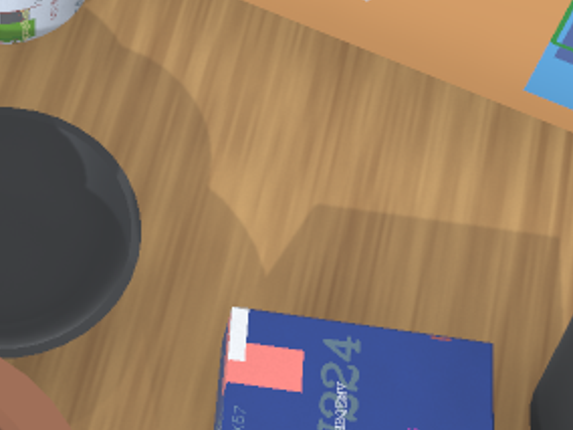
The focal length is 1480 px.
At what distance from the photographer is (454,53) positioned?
0.493m

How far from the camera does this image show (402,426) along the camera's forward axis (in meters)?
0.417

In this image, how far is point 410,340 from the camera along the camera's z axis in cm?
43.0

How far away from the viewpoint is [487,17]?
473mm
